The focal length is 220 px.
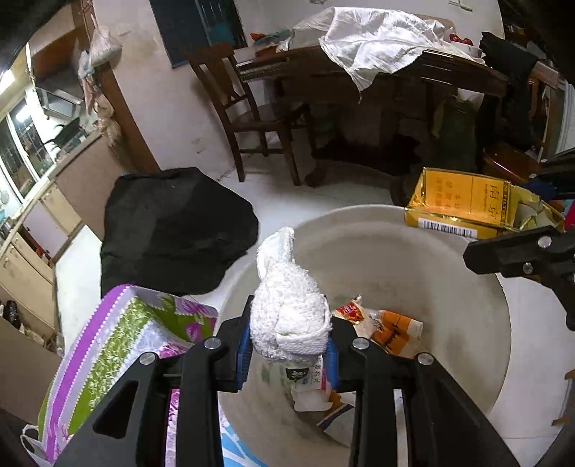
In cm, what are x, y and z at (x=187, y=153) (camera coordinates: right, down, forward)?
(-63.1, -57.3, 121.2)

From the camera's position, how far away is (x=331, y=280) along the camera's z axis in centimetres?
27.7

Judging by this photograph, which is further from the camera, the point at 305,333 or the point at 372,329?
the point at 372,329

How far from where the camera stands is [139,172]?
105.3 centimetres

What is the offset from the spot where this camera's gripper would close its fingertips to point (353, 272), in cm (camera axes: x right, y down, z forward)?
(8.4, 0.0, 13.9)

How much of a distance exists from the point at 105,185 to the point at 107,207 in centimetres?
20.8

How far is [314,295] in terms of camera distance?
3.68 inches

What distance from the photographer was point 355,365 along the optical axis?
0.07 metres

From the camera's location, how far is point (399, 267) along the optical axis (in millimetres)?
235

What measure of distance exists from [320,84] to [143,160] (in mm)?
1062

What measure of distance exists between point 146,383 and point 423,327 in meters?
0.32

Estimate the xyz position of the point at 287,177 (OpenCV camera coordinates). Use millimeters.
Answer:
(0, -411, 1321)

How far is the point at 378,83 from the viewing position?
46.0 centimetres

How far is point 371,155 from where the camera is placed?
3.126ft

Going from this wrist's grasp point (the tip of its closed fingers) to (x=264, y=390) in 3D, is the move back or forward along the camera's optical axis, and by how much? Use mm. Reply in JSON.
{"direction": "forward", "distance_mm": 60}

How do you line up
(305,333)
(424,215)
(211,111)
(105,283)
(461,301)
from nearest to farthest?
(305,333), (424,215), (461,301), (105,283), (211,111)

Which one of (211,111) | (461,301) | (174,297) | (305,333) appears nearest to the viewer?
(305,333)

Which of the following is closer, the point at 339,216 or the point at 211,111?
the point at 339,216

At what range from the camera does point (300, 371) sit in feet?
0.87

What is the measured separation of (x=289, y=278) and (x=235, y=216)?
0.99 meters

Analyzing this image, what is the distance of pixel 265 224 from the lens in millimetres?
1092

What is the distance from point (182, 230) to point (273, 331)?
892mm

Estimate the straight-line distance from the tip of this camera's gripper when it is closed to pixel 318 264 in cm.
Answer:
12.0

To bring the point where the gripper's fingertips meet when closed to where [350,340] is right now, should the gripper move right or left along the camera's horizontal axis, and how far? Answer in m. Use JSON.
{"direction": "right", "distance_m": 0.026}

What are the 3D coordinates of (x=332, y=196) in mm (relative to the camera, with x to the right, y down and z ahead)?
(236, -250, 1119)

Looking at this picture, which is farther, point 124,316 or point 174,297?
point 174,297

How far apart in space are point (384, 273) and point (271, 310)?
0.695 ft
